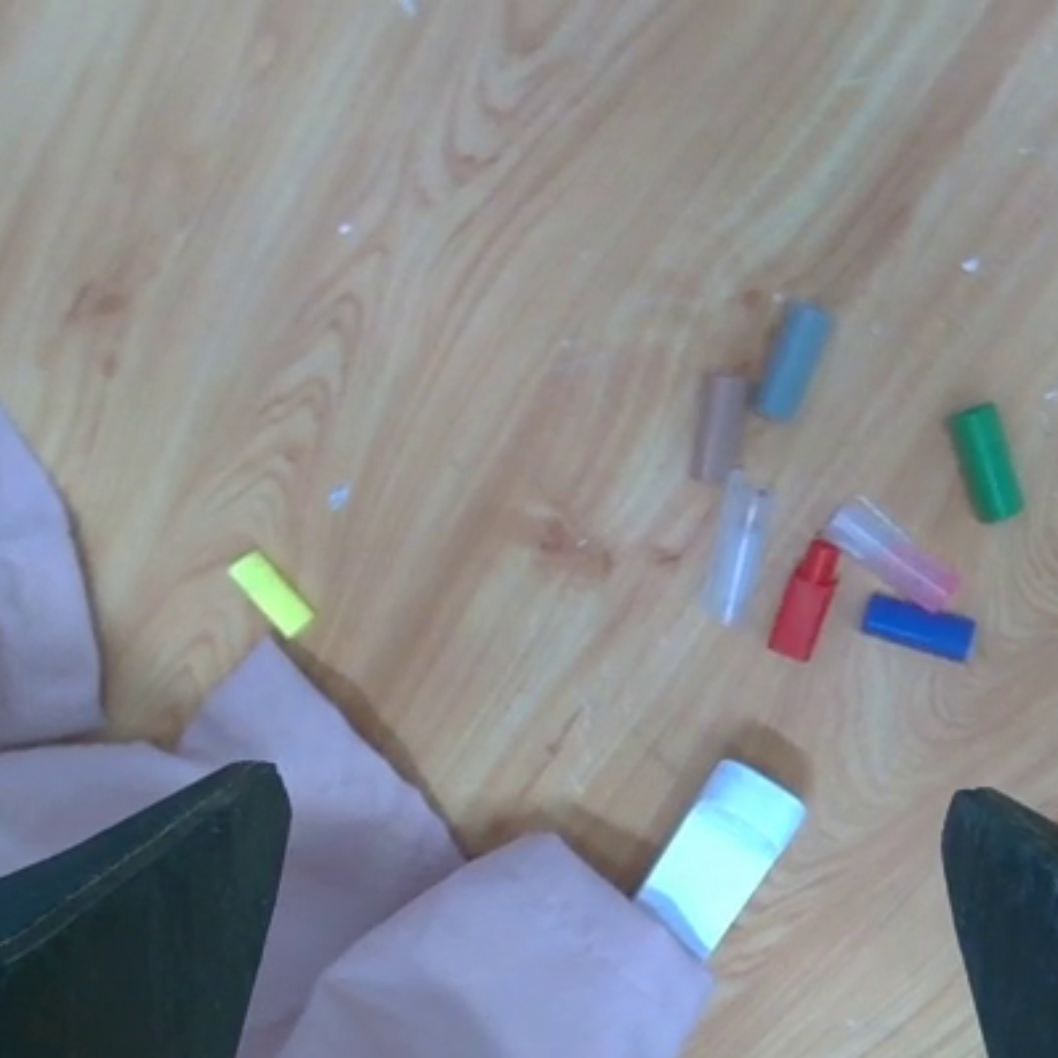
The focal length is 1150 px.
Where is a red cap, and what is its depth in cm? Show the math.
Pixel: (806, 596)
Endpoints: (788, 654), (826, 540)
Span in pixels = √((826 − 788)² + (654 − 540)²) = 120 px
Real span ≈ 3.4 cm
Distance = focal length × real span ÷ span in pixels = 1150 × 3.4 ÷ 120 = 32.6 cm
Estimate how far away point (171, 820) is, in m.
0.118
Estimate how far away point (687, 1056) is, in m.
0.396
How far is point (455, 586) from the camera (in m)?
0.371
